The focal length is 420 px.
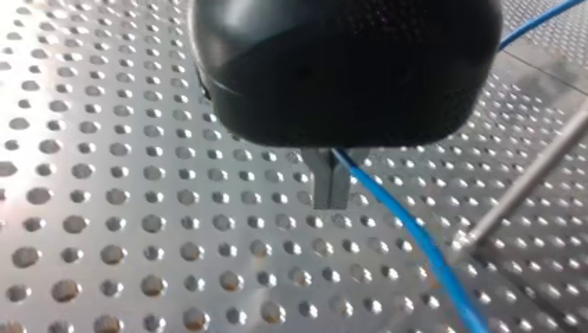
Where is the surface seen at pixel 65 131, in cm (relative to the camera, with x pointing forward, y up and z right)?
(19.5, 2.2, -10.7)

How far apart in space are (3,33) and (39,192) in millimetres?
119

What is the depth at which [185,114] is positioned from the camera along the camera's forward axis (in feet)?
0.75

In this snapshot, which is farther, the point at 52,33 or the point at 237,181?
the point at 52,33

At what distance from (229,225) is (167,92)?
0.313ft

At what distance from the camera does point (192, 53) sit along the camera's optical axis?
267mm

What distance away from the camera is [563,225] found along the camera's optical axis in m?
0.25

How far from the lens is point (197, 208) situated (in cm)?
18.5

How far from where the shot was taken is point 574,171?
0.29m

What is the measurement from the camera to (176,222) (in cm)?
17.7

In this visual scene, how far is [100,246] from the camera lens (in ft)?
0.53

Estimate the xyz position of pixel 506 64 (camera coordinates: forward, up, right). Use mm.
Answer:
(396, 108, 195)

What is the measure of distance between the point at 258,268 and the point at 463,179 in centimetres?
14.6

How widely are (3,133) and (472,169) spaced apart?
0.823 ft

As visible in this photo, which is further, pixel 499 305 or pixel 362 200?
pixel 362 200

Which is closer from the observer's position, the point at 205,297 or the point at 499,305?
the point at 205,297

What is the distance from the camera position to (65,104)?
0.680 feet
